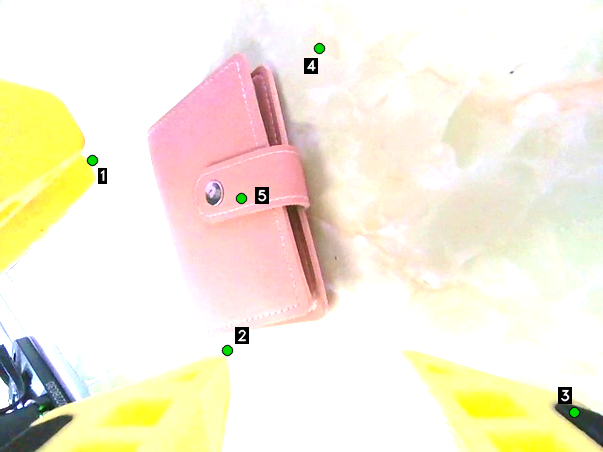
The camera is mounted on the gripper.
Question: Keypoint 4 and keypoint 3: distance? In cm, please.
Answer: 13.2

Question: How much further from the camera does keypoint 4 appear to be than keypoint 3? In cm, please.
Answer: 7.8

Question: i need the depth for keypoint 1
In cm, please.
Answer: 25.1

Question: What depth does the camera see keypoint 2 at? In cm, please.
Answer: 17.6

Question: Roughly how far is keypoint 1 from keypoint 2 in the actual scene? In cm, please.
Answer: 17.0

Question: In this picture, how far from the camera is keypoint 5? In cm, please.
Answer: 13.5

